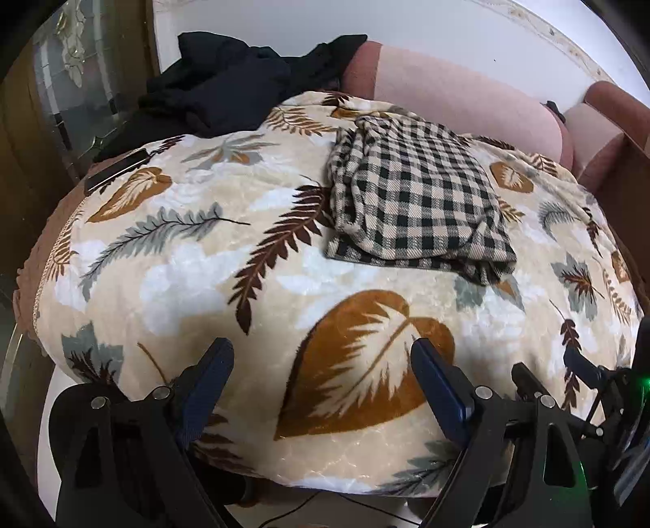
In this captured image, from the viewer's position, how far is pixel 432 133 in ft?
1.200

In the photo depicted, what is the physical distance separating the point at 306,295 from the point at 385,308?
0.071 metres

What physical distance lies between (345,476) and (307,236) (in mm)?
227

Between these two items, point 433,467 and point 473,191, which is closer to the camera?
point 433,467

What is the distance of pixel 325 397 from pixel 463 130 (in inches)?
27.71

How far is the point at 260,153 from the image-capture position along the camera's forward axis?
0.350m

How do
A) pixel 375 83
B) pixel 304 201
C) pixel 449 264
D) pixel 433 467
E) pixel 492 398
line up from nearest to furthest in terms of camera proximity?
pixel 492 398, pixel 433 467, pixel 449 264, pixel 304 201, pixel 375 83

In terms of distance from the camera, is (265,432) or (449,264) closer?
(265,432)

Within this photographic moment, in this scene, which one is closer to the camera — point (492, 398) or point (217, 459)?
point (492, 398)

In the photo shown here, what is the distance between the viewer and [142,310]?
19.0 centimetres

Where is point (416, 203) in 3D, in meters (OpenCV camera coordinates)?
(0.099, -0.072, 0.246)

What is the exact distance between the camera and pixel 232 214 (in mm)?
265

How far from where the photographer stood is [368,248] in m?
0.221

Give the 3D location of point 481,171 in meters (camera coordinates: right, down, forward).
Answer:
(0.220, -0.139, 0.277)

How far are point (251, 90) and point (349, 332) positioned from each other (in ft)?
1.601

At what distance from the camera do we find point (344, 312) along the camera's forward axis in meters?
0.207

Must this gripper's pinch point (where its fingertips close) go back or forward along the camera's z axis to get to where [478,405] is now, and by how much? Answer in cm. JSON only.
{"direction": "back", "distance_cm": 6.9}

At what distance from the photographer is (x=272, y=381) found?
17.1 centimetres

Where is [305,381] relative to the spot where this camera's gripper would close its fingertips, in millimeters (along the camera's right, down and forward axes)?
(-13, 48, 43)

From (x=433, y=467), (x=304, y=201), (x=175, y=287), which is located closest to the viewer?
(x=433, y=467)

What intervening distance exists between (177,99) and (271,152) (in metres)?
0.311

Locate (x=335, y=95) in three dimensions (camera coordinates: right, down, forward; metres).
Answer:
(0.028, -0.417, 0.484)

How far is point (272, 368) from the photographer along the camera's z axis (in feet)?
0.579

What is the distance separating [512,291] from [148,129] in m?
0.752

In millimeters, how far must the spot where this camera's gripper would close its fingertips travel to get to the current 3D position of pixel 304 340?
66

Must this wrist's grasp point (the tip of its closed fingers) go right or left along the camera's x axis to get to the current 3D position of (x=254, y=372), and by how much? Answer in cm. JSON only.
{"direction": "left", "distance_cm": 5.2}

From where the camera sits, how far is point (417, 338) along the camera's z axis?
0.198 metres
